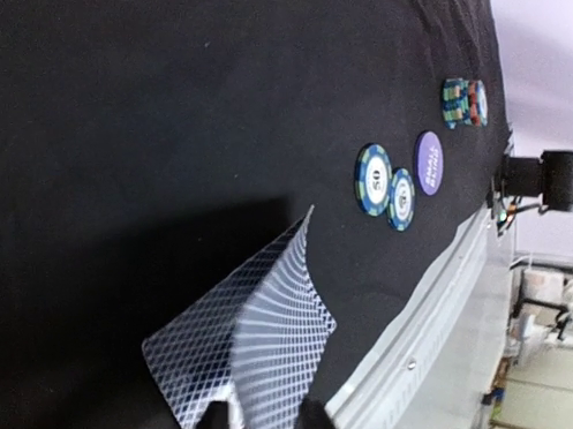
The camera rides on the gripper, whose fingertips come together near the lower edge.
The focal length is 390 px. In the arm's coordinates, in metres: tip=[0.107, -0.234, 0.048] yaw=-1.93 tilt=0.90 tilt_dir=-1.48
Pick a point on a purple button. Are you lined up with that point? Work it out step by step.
Purple button: at (430, 157)
Going straight down, the gripper lands at: (251, 408)
Offset right in the image ≈ 0.222 m
Offset up in the image ≈ 0.078 m
Image right, in the arm's axes = (cos(yaw), sin(yaw)) = (cos(-1.93), sin(-1.93)) = (-0.352, -0.936)
Image up, in the arm's axes = (-sin(yaw), cos(yaw)) = (0.936, -0.352)
Move = offset right × image right + offset up × image up = 0.222 × (-0.352, -0.936) + 0.078 × (0.936, -0.352) = (-0.005, -0.235) m
Target = tip + move = (0.107, -0.234) + (-0.005, -0.235) = (0.102, -0.469) m
Distance to move = √((-0.005)² + (-0.235)²) = 0.235 m
Lined up (within 0.02 m)? 0.235 ≥ 0.02, so no
